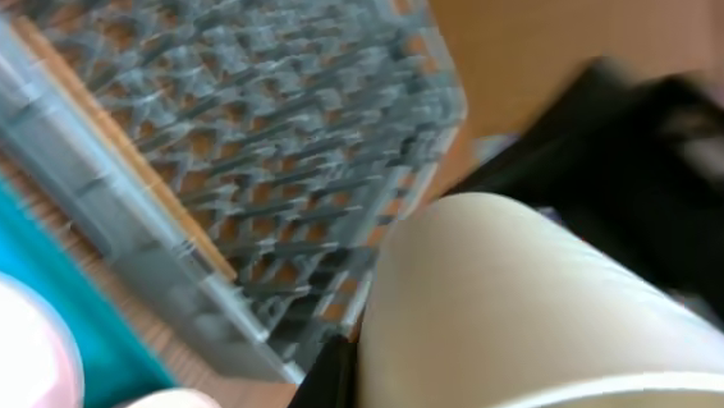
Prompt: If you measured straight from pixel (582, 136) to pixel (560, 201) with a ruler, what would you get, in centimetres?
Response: 4.1cm.

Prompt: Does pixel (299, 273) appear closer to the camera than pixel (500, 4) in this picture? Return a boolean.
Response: True

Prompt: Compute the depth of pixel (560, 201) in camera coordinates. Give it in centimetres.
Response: 17.6cm.

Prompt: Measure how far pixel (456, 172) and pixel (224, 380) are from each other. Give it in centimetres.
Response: 59.0cm.

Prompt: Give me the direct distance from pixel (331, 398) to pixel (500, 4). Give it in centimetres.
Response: 80.5cm.

